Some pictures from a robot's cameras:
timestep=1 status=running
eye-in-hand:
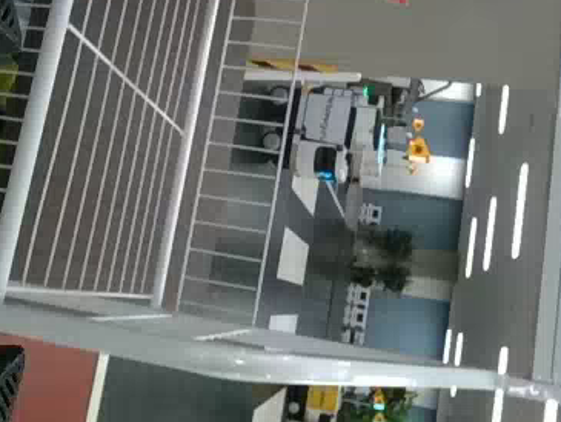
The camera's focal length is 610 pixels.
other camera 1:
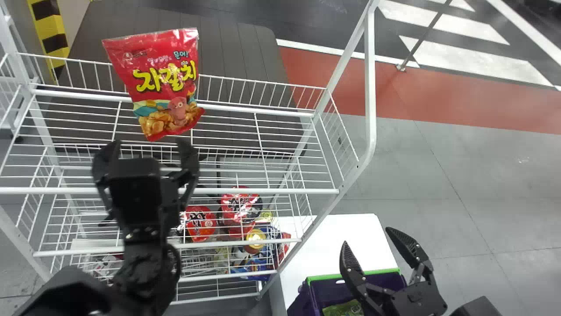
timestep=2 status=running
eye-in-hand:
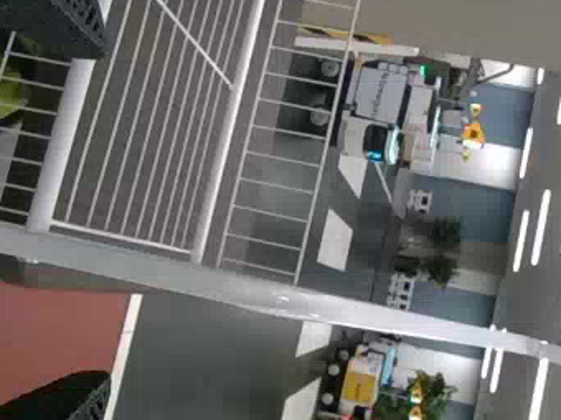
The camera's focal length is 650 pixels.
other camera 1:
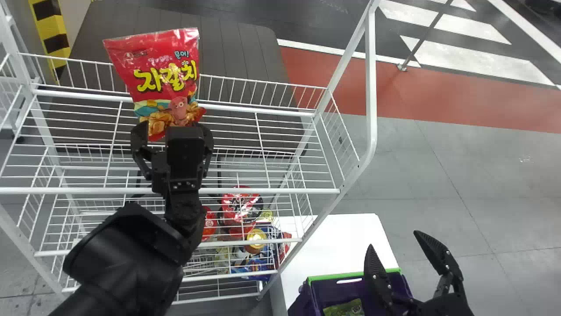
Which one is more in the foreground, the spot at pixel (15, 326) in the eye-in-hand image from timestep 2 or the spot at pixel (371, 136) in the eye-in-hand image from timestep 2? spot at pixel (15, 326) in the eye-in-hand image from timestep 2
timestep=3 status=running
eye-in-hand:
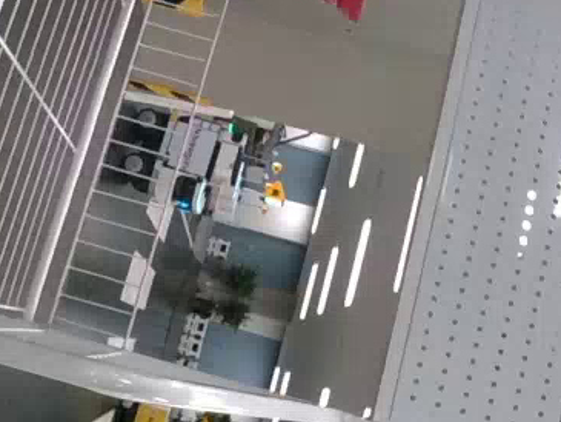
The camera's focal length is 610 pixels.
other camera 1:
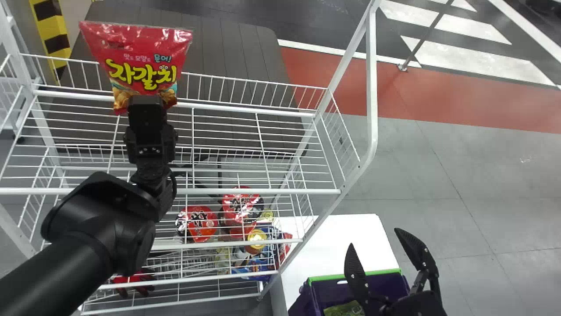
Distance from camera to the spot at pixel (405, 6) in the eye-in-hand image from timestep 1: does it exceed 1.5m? Yep.
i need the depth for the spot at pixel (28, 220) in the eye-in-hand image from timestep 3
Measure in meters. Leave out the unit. 0.53
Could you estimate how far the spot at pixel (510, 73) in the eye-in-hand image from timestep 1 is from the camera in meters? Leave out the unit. 2.22
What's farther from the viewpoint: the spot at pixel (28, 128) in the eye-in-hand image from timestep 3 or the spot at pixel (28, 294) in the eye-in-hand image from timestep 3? spot at pixel (28, 294) in the eye-in-hand image from timestep 3
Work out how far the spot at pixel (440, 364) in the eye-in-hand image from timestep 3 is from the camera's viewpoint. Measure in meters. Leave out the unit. 0.59
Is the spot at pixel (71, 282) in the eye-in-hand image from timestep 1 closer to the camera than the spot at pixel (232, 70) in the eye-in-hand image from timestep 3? Yep.
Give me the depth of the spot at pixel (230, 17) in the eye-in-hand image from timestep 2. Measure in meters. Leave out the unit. 0.61
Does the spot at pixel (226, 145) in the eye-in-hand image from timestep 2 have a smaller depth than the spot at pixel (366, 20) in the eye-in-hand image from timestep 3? Yep.
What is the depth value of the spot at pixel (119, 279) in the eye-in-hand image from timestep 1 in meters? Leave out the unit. 0.51
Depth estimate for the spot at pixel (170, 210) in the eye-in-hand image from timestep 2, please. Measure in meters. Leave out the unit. 0.57
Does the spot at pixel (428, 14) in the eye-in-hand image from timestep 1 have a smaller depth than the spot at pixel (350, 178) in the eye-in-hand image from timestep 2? Yep.
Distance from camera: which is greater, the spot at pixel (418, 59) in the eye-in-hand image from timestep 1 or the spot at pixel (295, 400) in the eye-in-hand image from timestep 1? spot at pixel (295, 400) in the eye-in-hand image from timestep 1
